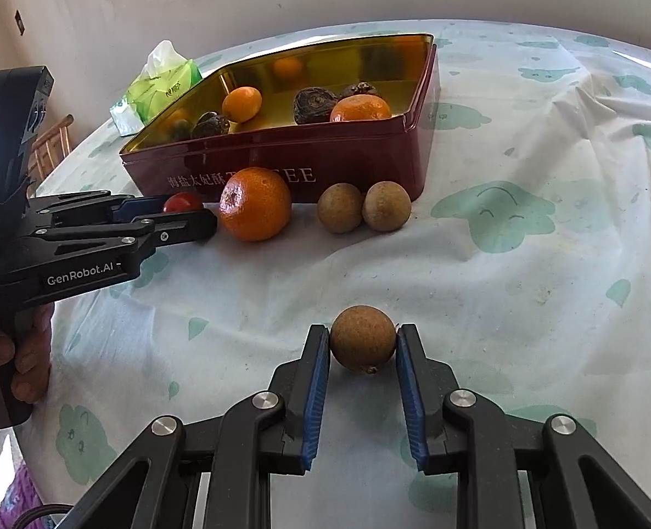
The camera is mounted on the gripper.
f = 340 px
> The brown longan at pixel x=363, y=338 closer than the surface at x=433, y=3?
yep
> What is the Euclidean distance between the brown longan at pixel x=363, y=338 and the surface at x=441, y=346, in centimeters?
3 cm
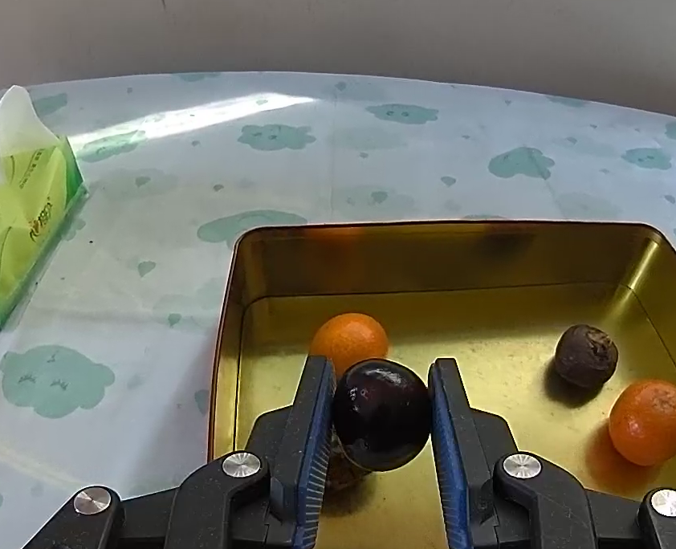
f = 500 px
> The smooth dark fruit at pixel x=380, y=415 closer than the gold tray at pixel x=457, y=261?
yep
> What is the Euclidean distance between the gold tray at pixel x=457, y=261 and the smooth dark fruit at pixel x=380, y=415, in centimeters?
16 cm
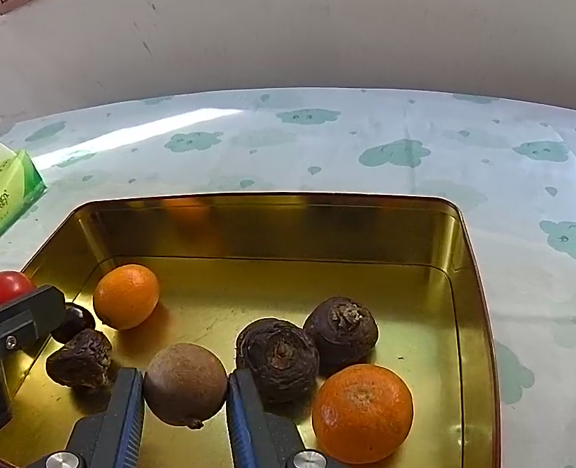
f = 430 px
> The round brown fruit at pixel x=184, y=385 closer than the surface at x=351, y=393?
yep
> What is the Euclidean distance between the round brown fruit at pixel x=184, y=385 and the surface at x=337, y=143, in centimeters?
32 cm
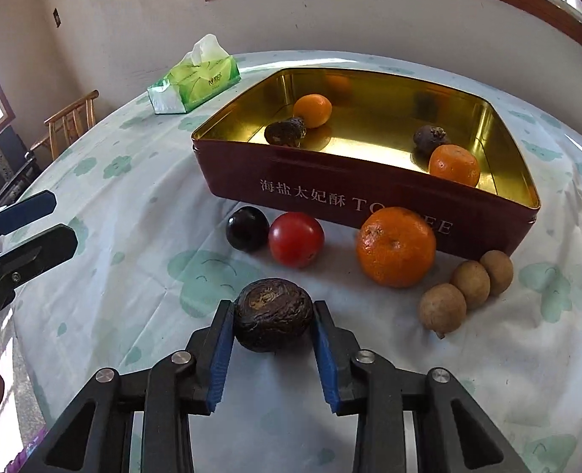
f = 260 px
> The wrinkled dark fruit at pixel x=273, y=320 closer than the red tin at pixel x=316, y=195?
yep
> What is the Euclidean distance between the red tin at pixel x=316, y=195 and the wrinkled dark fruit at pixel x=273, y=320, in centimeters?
8 cm
